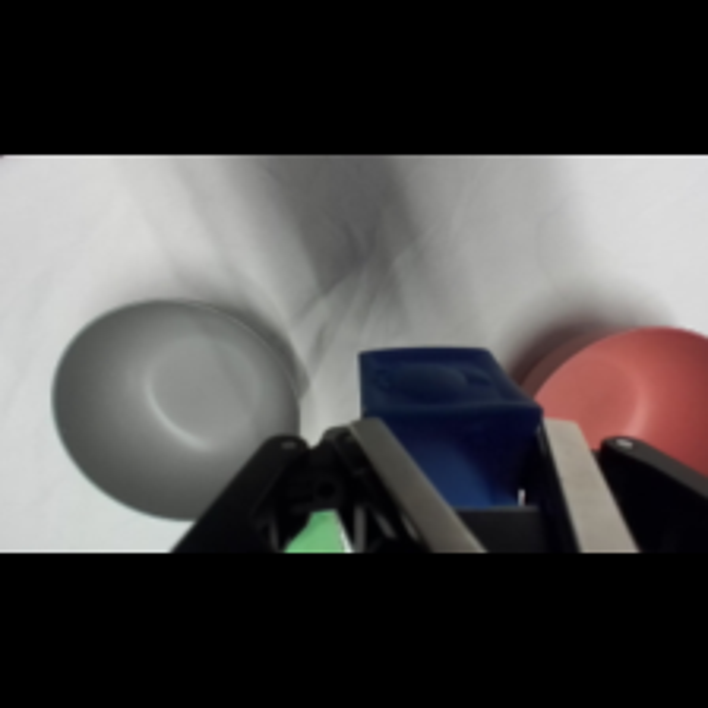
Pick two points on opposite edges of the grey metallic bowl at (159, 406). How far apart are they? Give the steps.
True size ≈ 16.1 cm
Edges: (86, 470), (249, 330)
Size in pixels = √((249 - 86)² + (470 - 330)²) = 215 px
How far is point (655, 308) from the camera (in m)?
0.323
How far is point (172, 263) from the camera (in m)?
0.305
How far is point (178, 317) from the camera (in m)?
0.305
